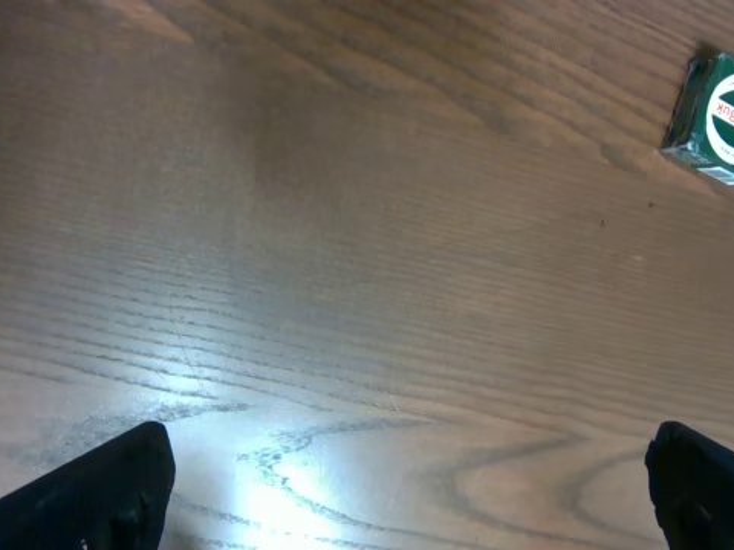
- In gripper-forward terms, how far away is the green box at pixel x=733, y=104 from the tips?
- 25.3 centimetres ahead.
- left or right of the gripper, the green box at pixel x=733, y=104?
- Right, no doubt.
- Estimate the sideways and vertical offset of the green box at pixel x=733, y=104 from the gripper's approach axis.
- You'd move 20.4 centimetres to the right and 3.4 centimetres up.
